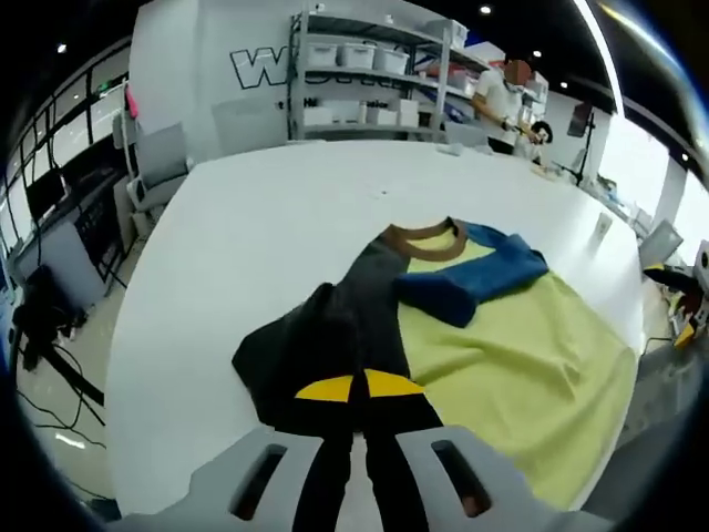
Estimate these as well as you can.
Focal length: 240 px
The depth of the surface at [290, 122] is 81.7 in.
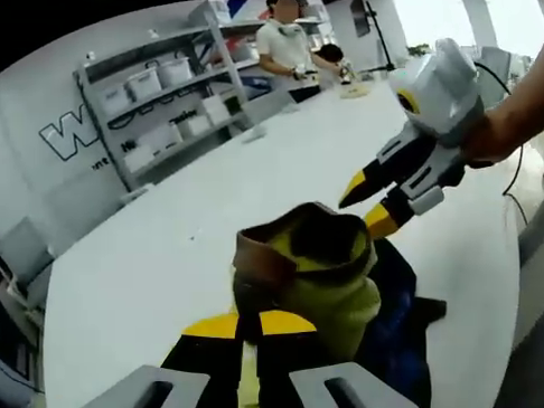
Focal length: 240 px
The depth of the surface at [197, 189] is 29.5 in.
